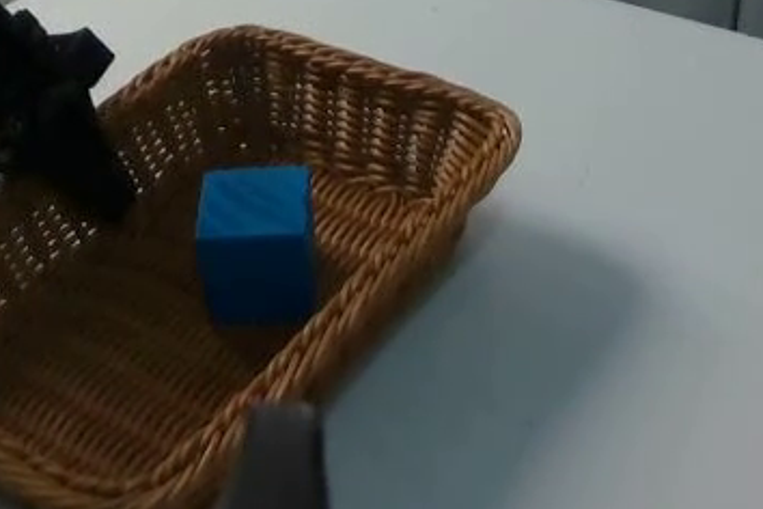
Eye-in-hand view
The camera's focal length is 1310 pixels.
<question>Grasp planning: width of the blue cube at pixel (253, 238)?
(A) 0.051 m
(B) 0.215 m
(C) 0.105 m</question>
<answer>A</answer>
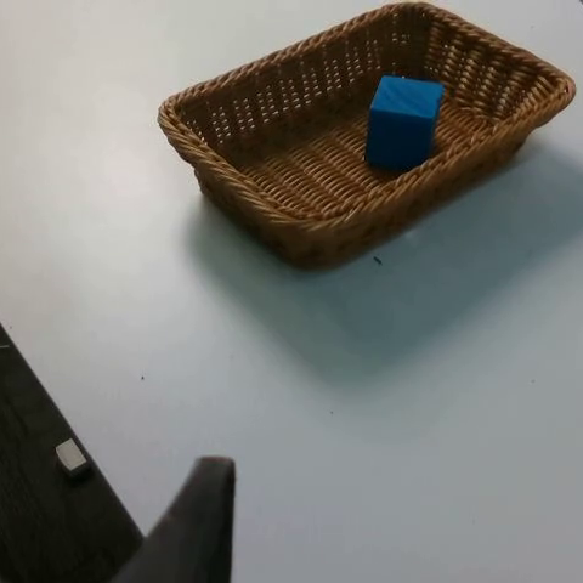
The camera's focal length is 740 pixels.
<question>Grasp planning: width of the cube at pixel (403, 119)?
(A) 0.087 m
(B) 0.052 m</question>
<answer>B</answer>
